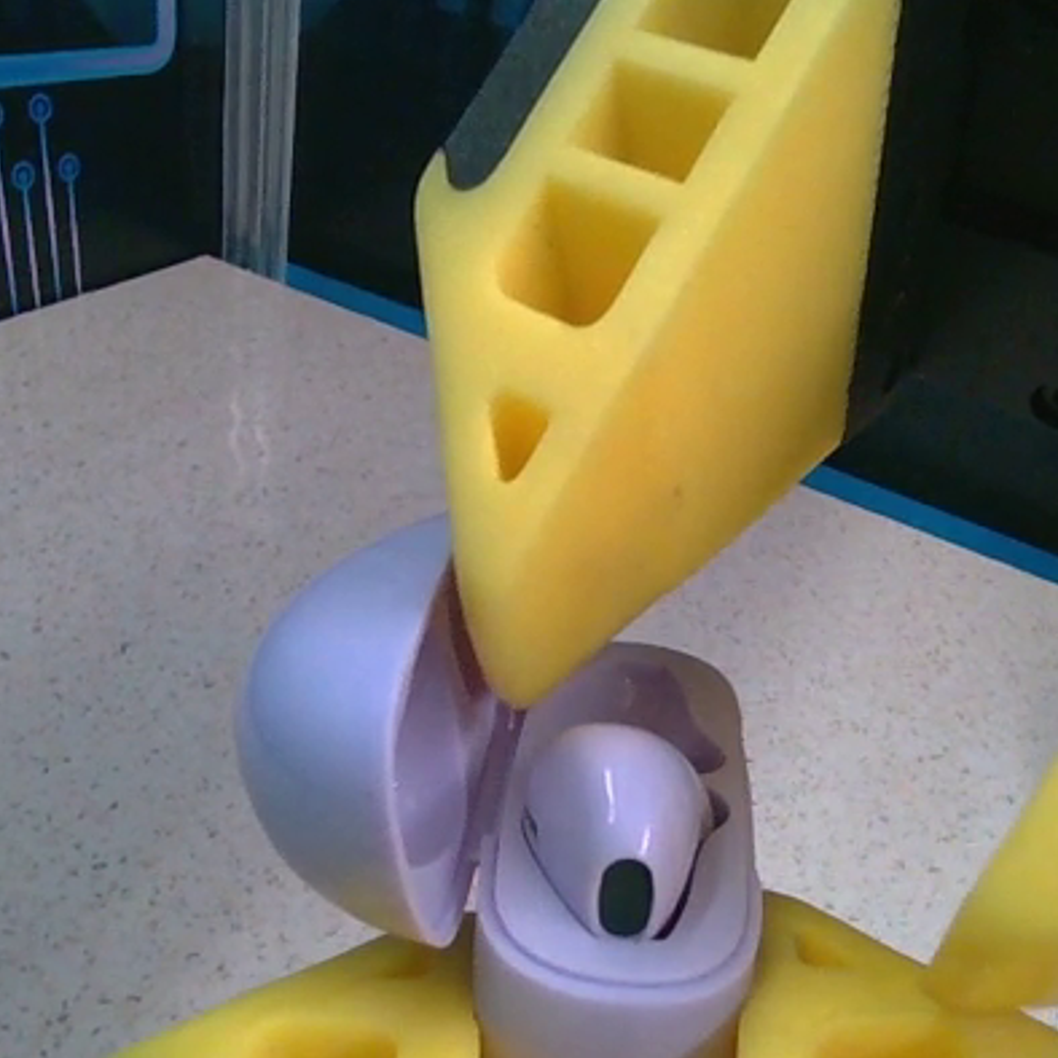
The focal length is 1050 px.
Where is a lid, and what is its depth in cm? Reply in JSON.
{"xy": [371, 723], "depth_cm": 6.5}
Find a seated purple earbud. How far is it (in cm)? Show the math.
Pixel: (618, 806)
Edge pixels: (575, 914), (646, 731)
Size in the image = √((646 - 575)² + (914 - 731)²) = 196 px
Physical size ≈ 1.3 cm
Distance from the camera = focal length × physical size / size in the image = 1050 × 1.3 / 196 = 7.0 cm
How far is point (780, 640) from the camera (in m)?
0.570
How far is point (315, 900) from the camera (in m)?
0.378
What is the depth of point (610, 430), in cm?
7.2
